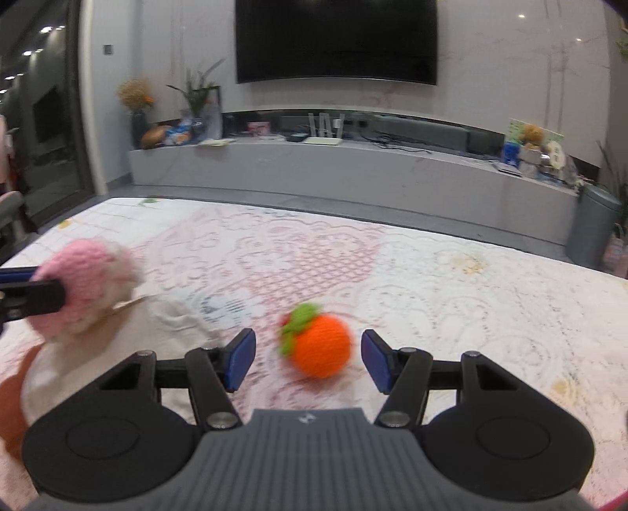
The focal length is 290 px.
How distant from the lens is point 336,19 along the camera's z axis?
45.50 inches

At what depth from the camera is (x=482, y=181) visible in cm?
122.9

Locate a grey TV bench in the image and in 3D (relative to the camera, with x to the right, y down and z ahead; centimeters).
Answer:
(353, 169), at (21.8, -48.3, 144.9)

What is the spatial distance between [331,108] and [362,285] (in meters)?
1.574

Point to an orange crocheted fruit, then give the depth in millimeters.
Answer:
(320, 346), 171 millimeters

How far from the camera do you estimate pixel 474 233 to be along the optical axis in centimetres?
126.2

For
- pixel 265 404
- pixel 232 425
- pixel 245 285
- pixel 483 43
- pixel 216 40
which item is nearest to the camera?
pixel 232 425

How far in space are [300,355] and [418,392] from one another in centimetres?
11.3

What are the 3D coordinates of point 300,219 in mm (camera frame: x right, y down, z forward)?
(-15, -61, 397)

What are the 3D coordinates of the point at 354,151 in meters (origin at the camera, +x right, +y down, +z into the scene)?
(0.216, -0.567, 1.398)

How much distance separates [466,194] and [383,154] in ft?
1.531

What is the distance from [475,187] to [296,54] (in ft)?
3.917

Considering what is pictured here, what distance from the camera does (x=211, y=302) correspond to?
9.73 inches

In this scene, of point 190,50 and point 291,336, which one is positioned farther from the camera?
point 190,50

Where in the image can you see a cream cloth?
[102,354]

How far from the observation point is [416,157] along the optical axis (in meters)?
1.302

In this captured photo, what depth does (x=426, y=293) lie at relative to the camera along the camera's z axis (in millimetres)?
260

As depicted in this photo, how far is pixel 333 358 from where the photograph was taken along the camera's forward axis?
0.172 meters

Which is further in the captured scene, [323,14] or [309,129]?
[309,129]

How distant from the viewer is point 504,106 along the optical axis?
117.2 cm
